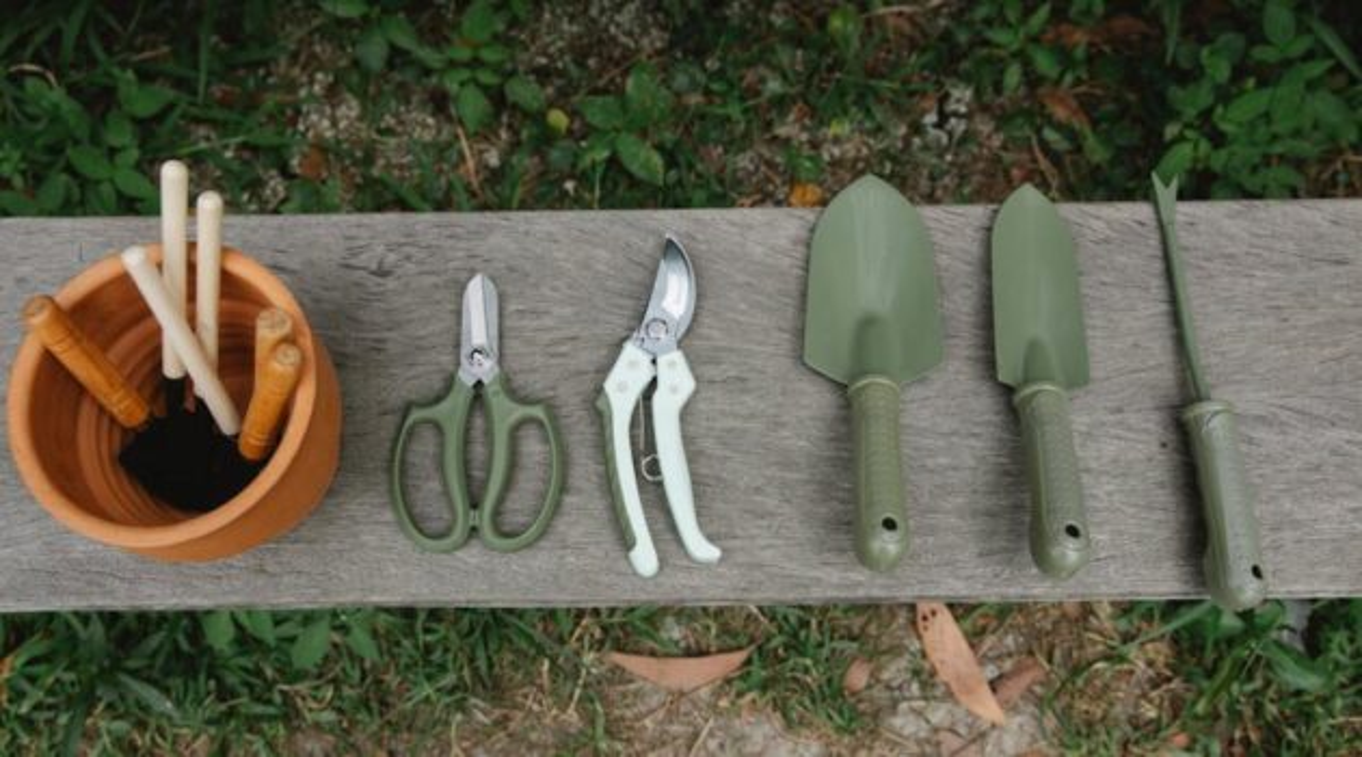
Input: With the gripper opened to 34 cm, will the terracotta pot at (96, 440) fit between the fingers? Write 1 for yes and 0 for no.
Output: 1
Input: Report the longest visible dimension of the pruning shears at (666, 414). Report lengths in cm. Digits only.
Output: 20.7
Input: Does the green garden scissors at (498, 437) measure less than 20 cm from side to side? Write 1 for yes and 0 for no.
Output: 1
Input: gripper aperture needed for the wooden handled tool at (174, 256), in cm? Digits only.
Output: 1.3
